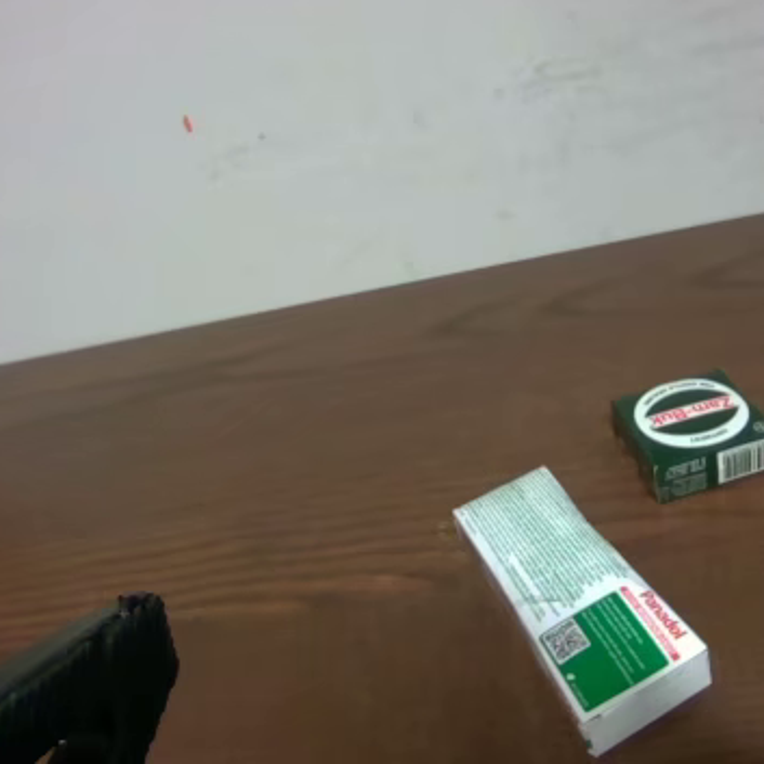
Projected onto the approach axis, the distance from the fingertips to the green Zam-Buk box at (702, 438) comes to 22 centimetres.
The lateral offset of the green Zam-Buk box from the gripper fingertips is 10 centimetres to the right.
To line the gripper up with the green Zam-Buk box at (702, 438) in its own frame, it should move 10 centimetres to the right and 10 centimetres down.
